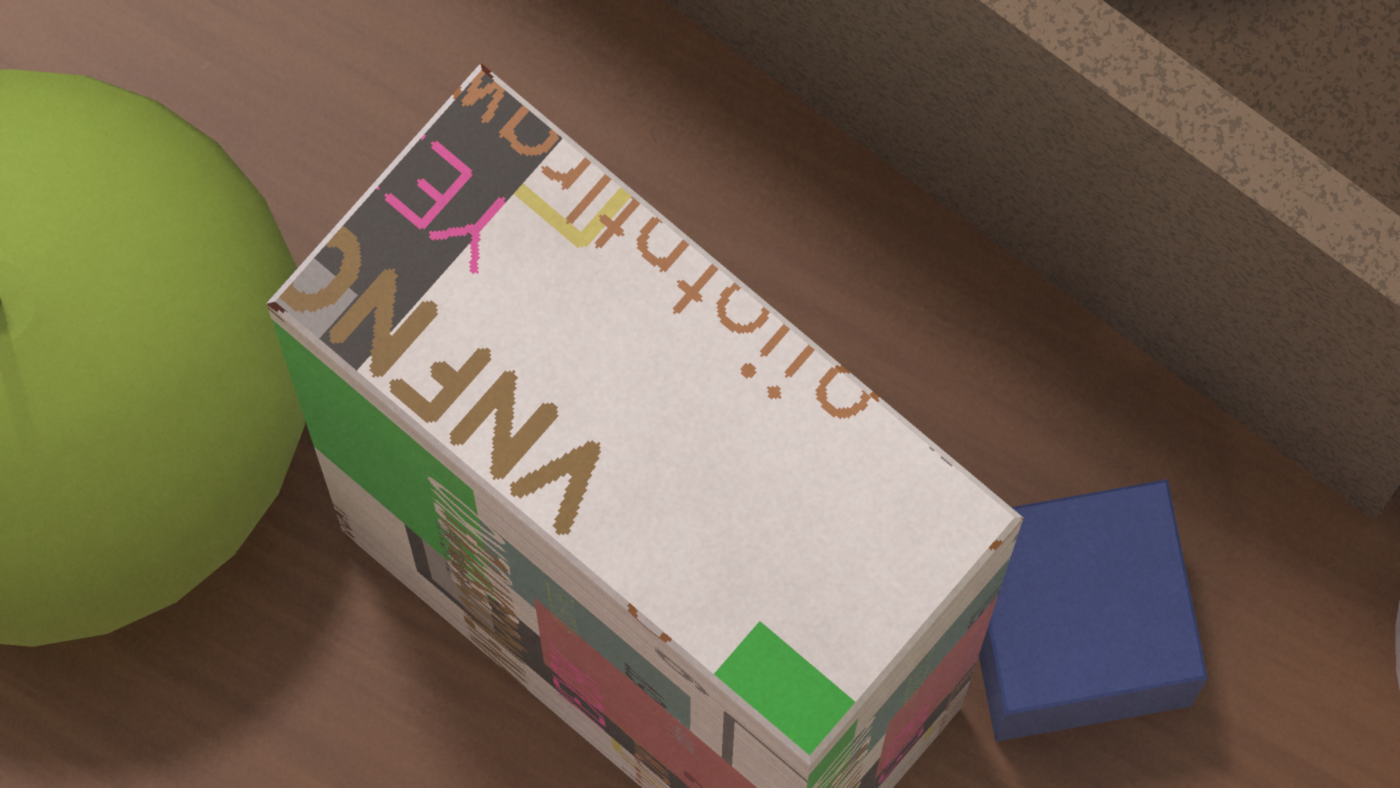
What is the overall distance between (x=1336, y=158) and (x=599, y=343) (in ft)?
0.679

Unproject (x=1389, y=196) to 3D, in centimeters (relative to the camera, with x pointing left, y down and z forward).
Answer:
(-10.4, -3.0, 90.3)

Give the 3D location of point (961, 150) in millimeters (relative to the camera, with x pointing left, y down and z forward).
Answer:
(-38, -35, 868)

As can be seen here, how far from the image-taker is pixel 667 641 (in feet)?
2.376

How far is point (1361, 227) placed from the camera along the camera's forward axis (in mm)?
782

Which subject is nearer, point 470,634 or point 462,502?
point 462,502

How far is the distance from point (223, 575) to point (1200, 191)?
17.8 centimetres

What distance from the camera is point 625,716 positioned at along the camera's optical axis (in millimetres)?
824

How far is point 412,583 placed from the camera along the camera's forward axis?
88.4 cm

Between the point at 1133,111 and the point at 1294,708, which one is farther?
the point at 1294,708

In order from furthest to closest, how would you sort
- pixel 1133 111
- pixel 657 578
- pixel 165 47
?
pixel 165 47 → pixel 1133 111 → pixel 657 578

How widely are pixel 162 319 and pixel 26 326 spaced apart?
19mm

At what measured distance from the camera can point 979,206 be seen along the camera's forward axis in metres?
0.891

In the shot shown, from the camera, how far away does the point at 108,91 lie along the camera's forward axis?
2.796ft

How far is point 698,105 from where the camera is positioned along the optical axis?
90.9cm

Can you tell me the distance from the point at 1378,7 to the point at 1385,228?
13.3 centimetres

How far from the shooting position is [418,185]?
2.410 ft
